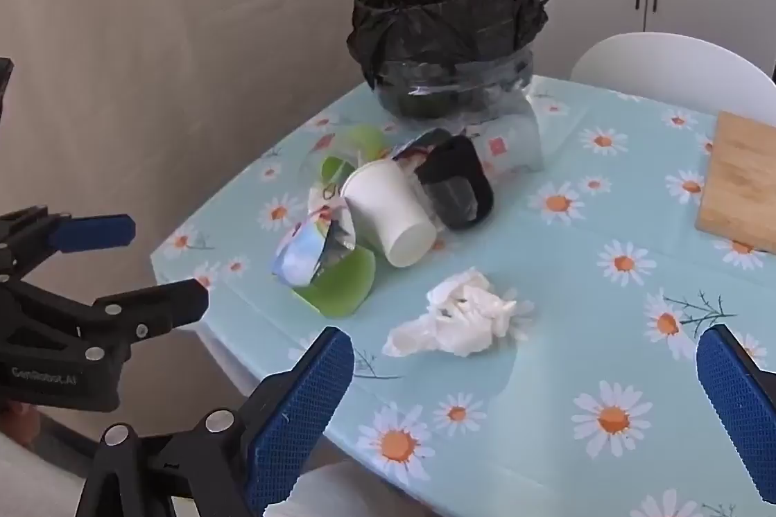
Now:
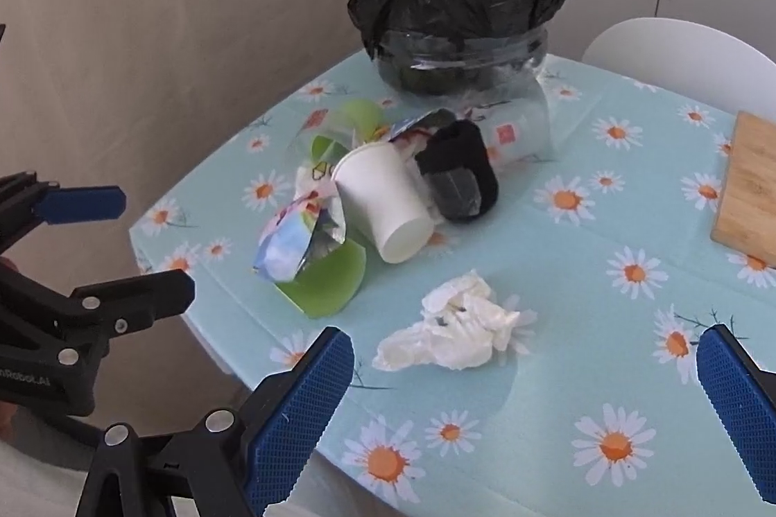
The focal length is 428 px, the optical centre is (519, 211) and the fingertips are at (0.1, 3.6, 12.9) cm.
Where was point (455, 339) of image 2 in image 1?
[457, 326]
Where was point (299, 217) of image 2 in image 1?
[313, 226]
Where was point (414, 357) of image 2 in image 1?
[421, 343]
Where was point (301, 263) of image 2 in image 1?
[316, 268]
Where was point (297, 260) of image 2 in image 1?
[312, 266]
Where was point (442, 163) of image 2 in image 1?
[440, 174]
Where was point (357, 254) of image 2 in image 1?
[367, 259]
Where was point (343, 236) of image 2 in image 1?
[353, 244]
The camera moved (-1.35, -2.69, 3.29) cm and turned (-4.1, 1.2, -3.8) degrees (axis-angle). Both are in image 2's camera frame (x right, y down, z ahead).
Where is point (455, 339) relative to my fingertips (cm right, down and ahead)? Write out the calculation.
Same point in image 1: (457, 326)
Lens distortion: small
With the camera's turn undone = (457, 326) rotated by (4.1, -1.2, 3.8) degrees = (442, 290)
Parallax in y = 290 - 339 = -49 px
Pixels from centre = 290 - 211 = 79 px
Depth = (focal length × move down - pixels from centre × move ahead) / parallax = (428 × (-2.69) - 79 × 3.29) / (-49) = (-1151.32 - 259.91) / (-49) = -1411.23 / (-49) = 28.8 cm
Right of the camera ≈ -4.5 cm
Down from the camera ≈ 9.0 cm
From the fingertips = (right, down, depth) - fingertips = (-4.5, 9.0, 28.8) - (0.1, 3.6, 12.9) = (-4.6, 5.4, 15.9) cm
Is that point where the fingertips would close? no
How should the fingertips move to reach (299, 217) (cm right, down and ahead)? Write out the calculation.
Same point in image 1: (313, 226)
Lens distortion: noticeable, but triangulation still works here
With the camera's turn undone = (313, 226) rotated by (4.1, -1.2, 3.8) degrees = (302, 181)
Parallax in y = 181 - 217 = -36 px
Pixels from centre = 181 - 211 = -30 px
Depth = (focal length × move down - pixels from centre × move ahead) / parallax = (428 × (-2.69) - (-30) × 3.29) / (-36) = (-1151.32 - (-98.7)) / (-36) = -1052.62 / (-36) = 29.2 cm
Right of the camera ≈ -16.5 cm
Down from the camera ≈ 0.5 cm
From the fingertips = (right, down, depth) - fingertips = (-16.5, 0.5, 29.2) - (0.1, 3.6, 12.9) = (-16.6, -3.1, 16.3) cm
Is that point where the fingertips would close? no
